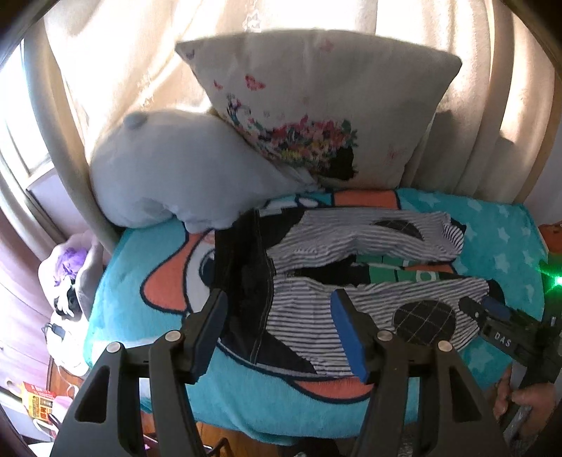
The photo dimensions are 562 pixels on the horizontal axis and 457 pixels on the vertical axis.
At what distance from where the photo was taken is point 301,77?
7.88 inches

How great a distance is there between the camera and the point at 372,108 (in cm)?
21.7

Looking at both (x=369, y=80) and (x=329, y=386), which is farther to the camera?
(x=329, y=386)

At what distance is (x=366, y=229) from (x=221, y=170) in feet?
0.78

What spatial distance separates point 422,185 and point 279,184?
0.33 meters

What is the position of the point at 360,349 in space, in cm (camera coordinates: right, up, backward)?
(3.1, -4.3, -7.0)

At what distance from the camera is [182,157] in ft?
0.95

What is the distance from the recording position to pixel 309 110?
236 millimetres

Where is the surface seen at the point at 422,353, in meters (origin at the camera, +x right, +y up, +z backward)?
(0.057, -0.047, -0.063)

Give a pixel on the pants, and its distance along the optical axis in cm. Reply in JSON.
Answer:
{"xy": [351, 281], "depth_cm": 28.9}

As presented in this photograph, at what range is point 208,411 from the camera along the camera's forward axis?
19.6cm

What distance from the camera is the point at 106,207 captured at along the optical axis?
340 mm

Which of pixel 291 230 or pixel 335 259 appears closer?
pixel 335 259

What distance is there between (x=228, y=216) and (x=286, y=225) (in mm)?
104

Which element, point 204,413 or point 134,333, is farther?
point 134,333

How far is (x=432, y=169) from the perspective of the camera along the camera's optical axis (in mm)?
372

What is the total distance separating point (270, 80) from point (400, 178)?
33.0cm

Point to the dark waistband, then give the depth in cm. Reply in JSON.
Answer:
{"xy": [242, 260], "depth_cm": 31.7}

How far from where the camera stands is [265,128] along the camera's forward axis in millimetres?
281
